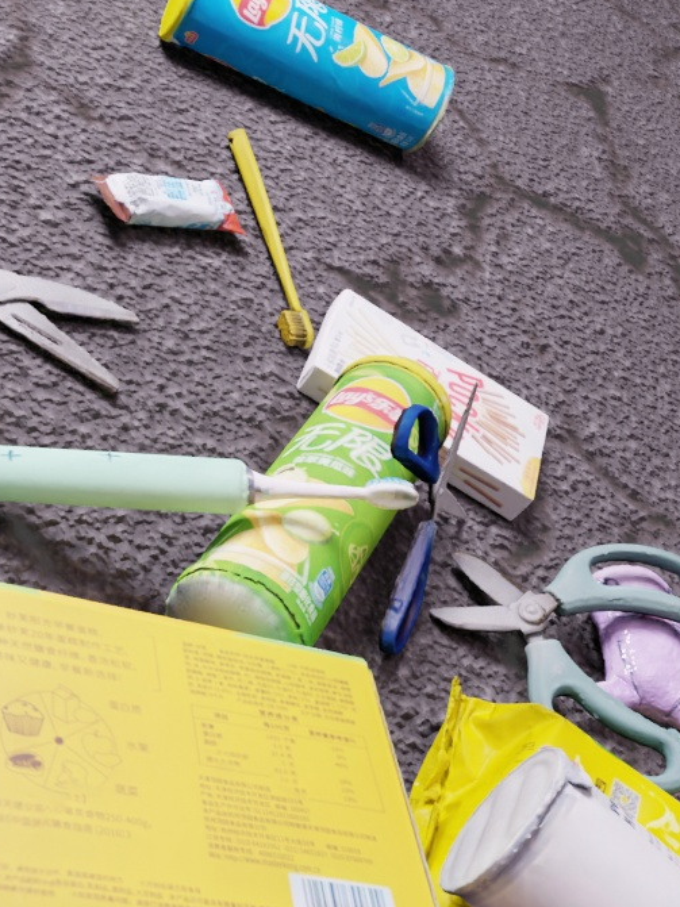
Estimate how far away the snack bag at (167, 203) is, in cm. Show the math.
Opposite edges: (99, 193), (233, 205)
True size across the view ~ 8.3 cm
Size in pixels = sqrt((233 - 99)**2 + (205 - 193)**2) = 135 px
Focal length ~ 1240 px
Depth = focal length * true size / size in pixels = 1240 * 8.3 / 135 = 76.2 cm
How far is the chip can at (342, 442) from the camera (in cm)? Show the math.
Opposite edges: (428, 370), (222, 628)
True size across the view ~ 16.8 cm
Size in pixels = sqrt((428 - 222)**2 + (628 - 370)**2) = 330 px
Depth = focal length * true size / size in pixels = 1240 * 16.8 / 330 = 63.1 cm
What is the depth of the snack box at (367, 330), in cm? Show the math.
Opposite edges: (314, 338), (539, 477)
True size across the view ~ 16.2 cm
Size in pixels = sqrt((539 - 314)**2 + (477 - 338)**2) = 264 px
Depth = focal length * true size / size in pixels = 1240 * 16.2 / 264 = 76.1 cm
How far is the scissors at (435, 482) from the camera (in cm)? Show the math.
Opposite edges: (480, 383), (386, 654)
True size across the view ~ 15.2 cm
Size in pixels = sqrt((480 - 386)**2 + (654 - 383)**2) = 287 px
Depth = focal length * true size / size in pixels = 1240 * 15.2 / 287 = 65.7 cm
